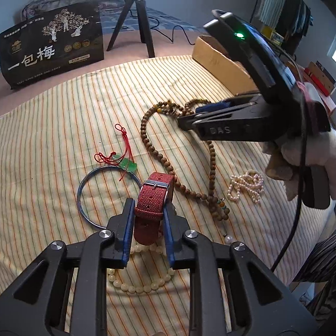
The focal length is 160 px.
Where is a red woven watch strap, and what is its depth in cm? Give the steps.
Position in the image: (153, 199)
Edge pixels: (136, 203), (163, 211)
Span in pixels = √((163 − 136)² + (211 − 203)²) = 28 px
Actual span ≈ 1.9 cm
Distance from the camera = focal length × actual span ÷ span in pixels = 160 × 1.9 ÷ 28 = 10.9 cm
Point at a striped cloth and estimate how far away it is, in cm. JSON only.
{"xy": [30, 155], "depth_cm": 17.3}
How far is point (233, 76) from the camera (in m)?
0.230
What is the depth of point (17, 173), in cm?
16.0
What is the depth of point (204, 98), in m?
0.247
